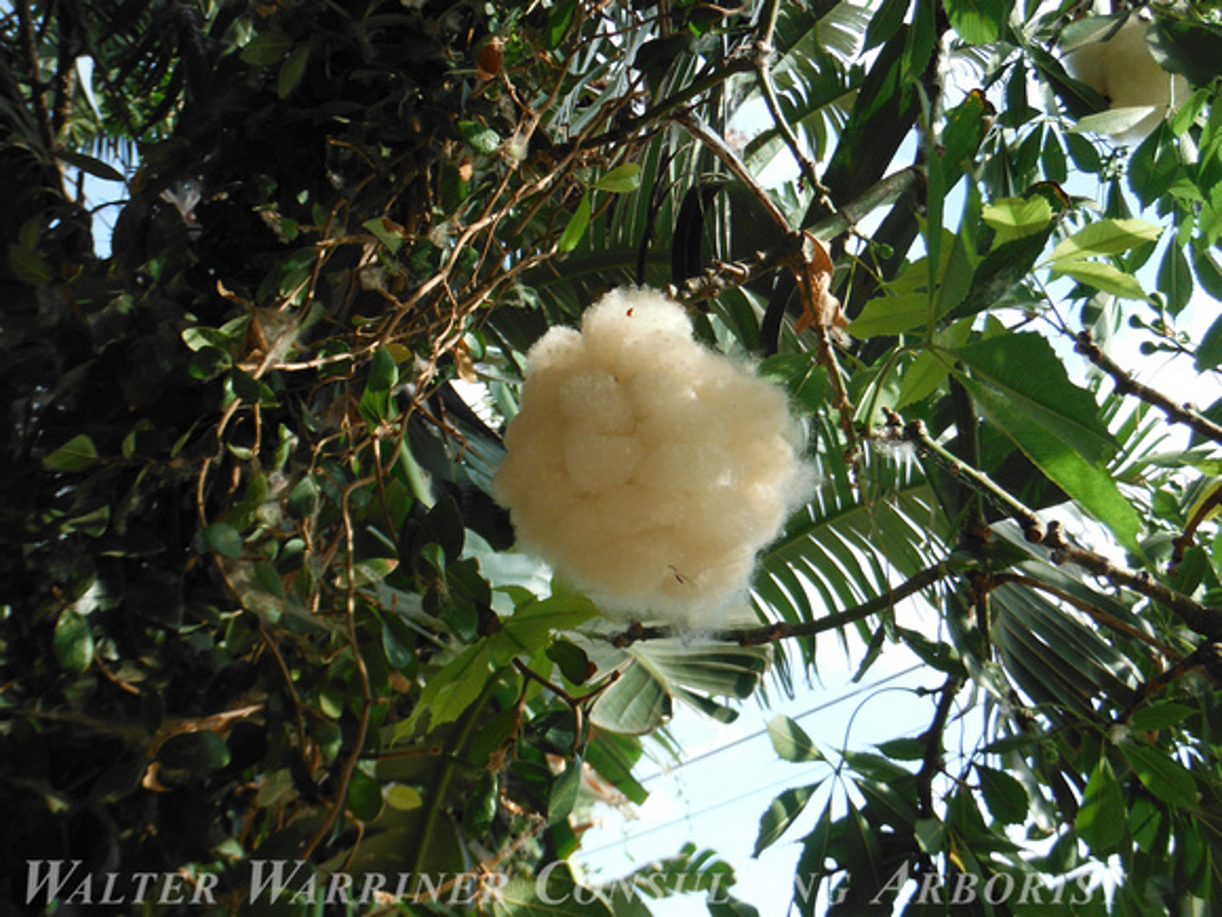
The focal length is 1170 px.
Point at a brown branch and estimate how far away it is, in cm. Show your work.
Position in the image: (791, 627)
Opposite edges: (614, 644), (947, 572)
Apparent size = √((947 − 614)² + (644 − 572)²) = 341 px
Real size ≈ 18.5 cm
Depth = focal length × real size ÷ apparent size = 1170 × 18.5 ÷ 341 = 63.5 cm
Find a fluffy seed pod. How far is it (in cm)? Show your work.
Position in the image: (647, 462)
Opposite edges: (584, 315), (723, 614)
Apparent size = √((723 − 584)² + (614 − 315)²) = 330 px
Real size ≈ 15.9 cm
Depth = focal length × real size ÷ apparent size = 1170 × 15.9 ÷ 330 = 56.4 cm
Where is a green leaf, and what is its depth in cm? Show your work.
Position in the image: (1062, 464)
Opposite edges: (961, 376), (1140, 549)
Apparent size = √((1140 − 961)² + (549 − 376)²) = 249 px
Real size ≈ 9.7 cm
Depth = focal length × real size ÷ apparent size = 1170 × 9.7 ÷ 249 = 45.6 cm
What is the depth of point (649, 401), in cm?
55.3
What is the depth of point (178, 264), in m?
0.64
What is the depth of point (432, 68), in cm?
68.2
